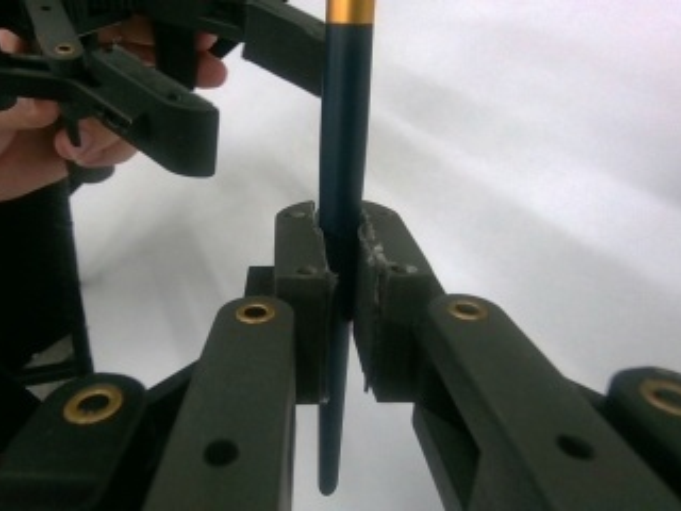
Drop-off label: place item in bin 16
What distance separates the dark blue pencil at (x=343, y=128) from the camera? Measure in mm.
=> 91 millimeters, roughly.
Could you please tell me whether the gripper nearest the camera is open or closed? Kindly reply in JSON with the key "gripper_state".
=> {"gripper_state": "closed"}
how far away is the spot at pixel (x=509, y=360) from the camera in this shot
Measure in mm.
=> It's 64 millimeters away.
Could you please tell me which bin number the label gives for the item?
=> The label says the item should go in bin 16.
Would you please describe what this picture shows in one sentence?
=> A dark gripper with brass-coloured rings has a slim dark blue stick with a gold band between its jaws, while a person's hand and another dark mechanical device are visible at the upper left.
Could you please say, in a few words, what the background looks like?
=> A plain, whitish surface.
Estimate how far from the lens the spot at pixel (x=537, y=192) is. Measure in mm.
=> Close to 199 millimeters.
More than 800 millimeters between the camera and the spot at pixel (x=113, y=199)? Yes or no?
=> No
